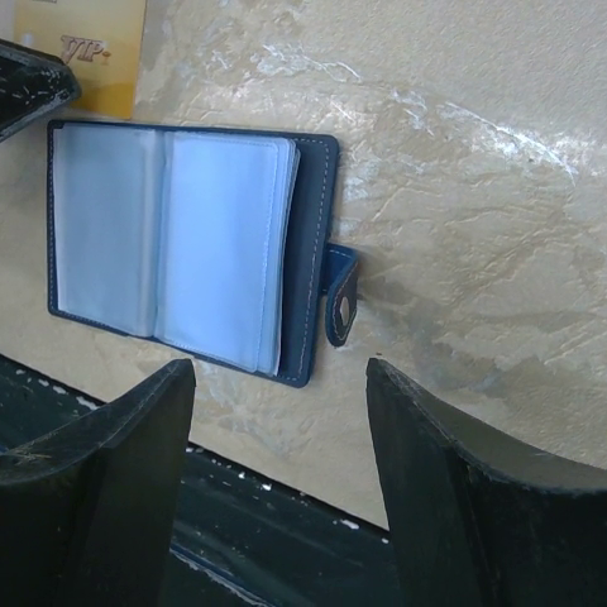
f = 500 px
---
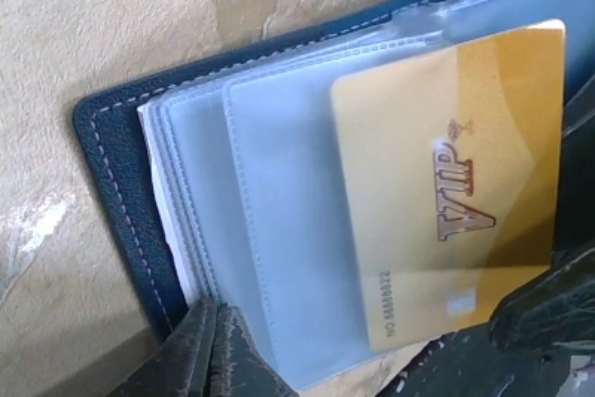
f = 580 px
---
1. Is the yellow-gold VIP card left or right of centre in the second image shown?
right
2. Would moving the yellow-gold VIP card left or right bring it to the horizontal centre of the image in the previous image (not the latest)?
right
